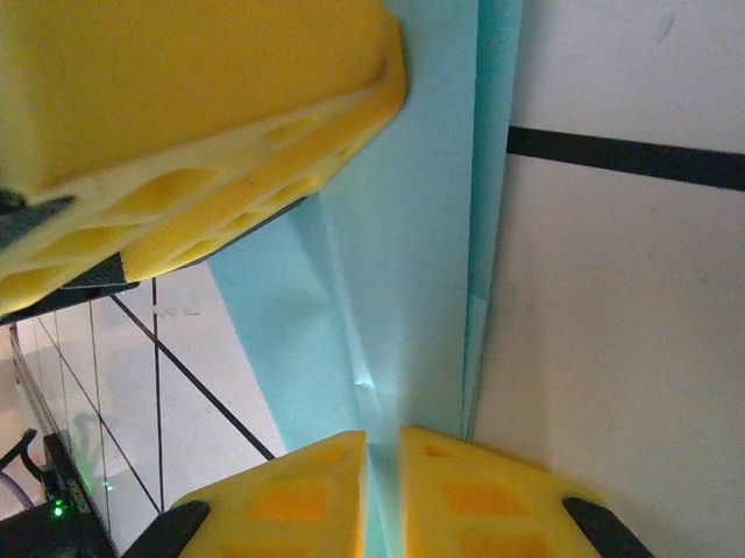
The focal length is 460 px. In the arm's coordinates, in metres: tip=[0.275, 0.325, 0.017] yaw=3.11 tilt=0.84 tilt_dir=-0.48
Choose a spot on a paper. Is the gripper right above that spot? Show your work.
Paper: at (408, 292)
Spot straight below the gripper: (392, 448)
Offset right in the image ≈ 0.007 m
Offset up in the image ≈ 0.034 m
Image right, in the arm's axes = (cos(yaw), sin(yaw)) = (cos(3.11), sin(3.11)) = (-1.000, 0.032)
Image up, in the arm's axes = (-sin(yaw), cos(yaw)) = (-0.032, -1.000)
Move = offset right × image right + offset up × image up = 0.007 × (-1.000, 0.032) + 0.034 × (-0.032, -1.000) = (-0.008, -0.034) m
Goal = tip + move = (0.275, 0.325) + (-0.008, -0.034) = (0.267, 0.291) m
Distance to move = √((-0.008)² + (-0.034)²) = 0.035 m
Lined up (within 0.02 m)? 0.035 ≥ 0.02, so no
